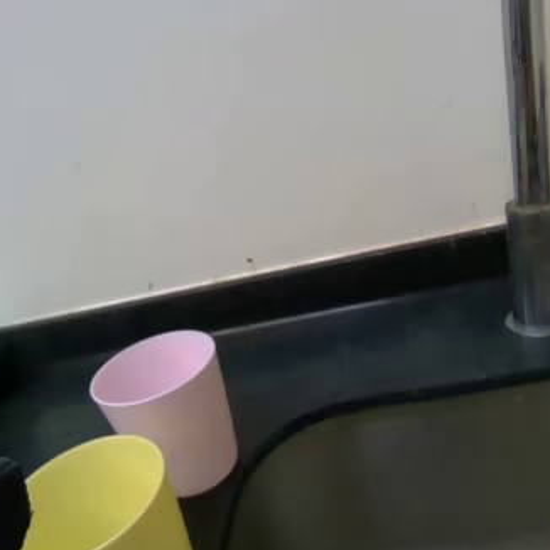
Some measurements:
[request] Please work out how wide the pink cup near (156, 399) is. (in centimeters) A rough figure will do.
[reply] 6 cm.
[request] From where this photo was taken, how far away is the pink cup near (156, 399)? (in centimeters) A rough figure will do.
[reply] 29 cm.
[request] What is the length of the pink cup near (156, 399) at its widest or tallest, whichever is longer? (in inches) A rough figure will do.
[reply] 4 in.
